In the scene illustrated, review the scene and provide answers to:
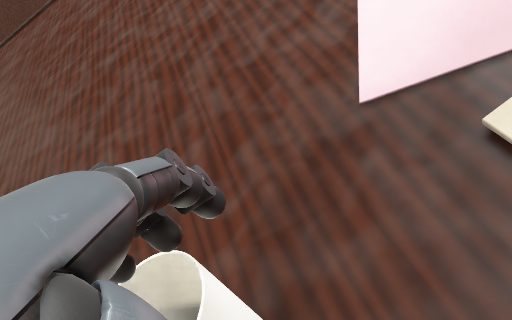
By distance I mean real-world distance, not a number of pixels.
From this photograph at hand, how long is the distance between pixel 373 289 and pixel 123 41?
2.315 ft

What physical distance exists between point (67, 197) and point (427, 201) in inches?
9.86

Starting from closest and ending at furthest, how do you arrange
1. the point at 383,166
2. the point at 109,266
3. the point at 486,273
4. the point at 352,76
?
the point at 109,266 → the point at 486,273 → the point at 383,166 → the point at 352,76

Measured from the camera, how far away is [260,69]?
52.3 cm

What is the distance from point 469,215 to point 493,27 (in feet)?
0.534

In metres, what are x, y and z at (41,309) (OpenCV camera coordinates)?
(-0.034, 0.024, 0.077)

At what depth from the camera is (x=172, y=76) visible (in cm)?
64.2

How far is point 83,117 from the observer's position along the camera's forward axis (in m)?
0.733

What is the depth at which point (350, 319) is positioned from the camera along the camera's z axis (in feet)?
0.929

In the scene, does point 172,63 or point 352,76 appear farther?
point 172,63

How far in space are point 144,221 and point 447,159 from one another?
20.5 cm

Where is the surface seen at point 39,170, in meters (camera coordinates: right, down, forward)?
(-0.314, 0.015, 0.700)

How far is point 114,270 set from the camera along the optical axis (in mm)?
112

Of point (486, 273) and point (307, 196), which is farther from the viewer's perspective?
point (307, 196)

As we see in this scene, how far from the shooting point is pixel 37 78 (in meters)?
1.030

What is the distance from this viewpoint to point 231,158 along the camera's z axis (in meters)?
0.451

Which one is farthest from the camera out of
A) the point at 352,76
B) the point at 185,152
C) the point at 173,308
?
the point at 185,152

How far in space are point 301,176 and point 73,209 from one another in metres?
0.292

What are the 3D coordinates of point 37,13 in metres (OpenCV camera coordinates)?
(-0.676, -0.453, 1.491)

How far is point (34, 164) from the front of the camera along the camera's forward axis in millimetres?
726

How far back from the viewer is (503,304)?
242mm

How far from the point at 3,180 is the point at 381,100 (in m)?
0.627

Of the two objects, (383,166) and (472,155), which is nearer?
(472,155)
